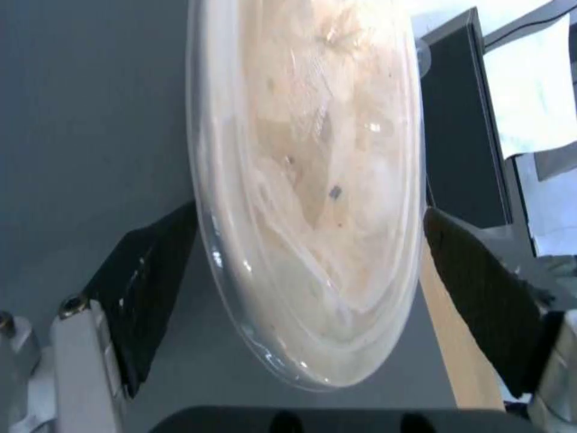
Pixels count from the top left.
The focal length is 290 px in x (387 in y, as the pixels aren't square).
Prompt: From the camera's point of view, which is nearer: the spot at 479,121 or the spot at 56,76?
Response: the spot at 56,76

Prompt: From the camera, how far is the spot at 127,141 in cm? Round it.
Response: about 12 cm

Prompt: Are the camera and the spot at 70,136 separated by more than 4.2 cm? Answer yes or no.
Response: yes

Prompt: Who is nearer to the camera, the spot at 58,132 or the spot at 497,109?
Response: the spot at 58,132

